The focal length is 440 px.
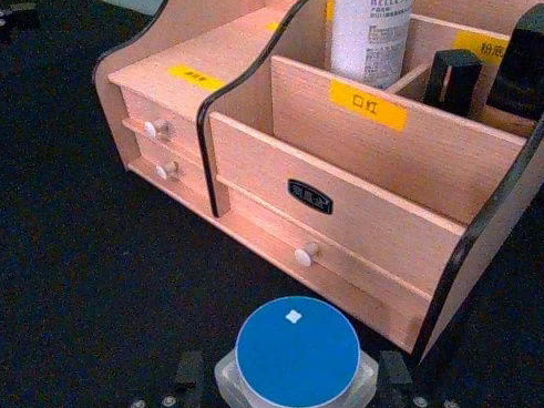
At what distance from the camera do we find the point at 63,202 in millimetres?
346

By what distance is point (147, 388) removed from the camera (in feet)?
0.757

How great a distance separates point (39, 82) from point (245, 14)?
26.3 cm

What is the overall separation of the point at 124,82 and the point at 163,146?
52 mm

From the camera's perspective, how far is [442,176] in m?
0.241

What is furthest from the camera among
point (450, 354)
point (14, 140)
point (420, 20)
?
point (14, 140)

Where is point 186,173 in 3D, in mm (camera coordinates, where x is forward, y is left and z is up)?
(328, 64, 23)

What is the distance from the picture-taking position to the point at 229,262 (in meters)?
0.294

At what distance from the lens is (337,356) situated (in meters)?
0.175

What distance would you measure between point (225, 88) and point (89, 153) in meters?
0.185

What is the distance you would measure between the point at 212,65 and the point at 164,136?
2.50 inches

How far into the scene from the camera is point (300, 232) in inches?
10.51

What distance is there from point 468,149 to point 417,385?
0.124 m

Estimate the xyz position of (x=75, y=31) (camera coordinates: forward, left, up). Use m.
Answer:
(0.609, 0.270, 0.237)

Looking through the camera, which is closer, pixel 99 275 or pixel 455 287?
pixel 455 287

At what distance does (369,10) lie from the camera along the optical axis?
237mm

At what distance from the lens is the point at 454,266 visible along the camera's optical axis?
175 mm

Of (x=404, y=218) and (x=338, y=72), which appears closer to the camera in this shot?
(x=404, y=218)

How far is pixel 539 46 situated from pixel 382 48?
80 mm

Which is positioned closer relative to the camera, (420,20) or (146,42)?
(420,20)

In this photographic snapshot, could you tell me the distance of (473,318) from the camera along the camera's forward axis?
248 mm

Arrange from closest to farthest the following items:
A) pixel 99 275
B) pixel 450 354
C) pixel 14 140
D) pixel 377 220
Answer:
1. pixel 377 220
2. pixel 450 354
3. pixel 99 275
4. pixel 14 140

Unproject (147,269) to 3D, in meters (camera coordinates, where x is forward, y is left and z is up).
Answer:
(0.292, 0.084, -0.045)
